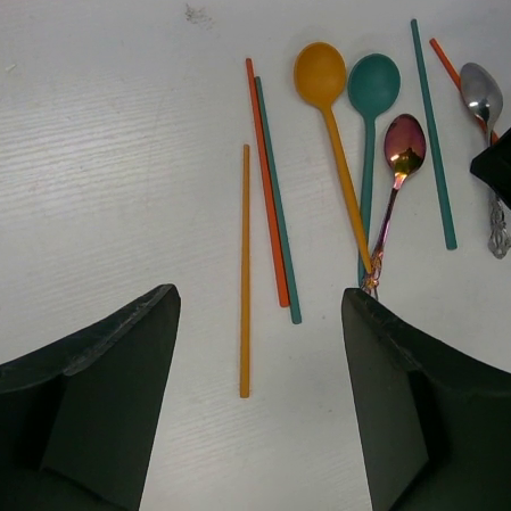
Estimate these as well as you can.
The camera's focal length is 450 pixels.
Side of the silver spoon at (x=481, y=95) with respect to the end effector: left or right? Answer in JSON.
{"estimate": "right"}

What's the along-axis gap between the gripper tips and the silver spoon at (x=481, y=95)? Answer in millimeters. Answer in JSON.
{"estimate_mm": 236}

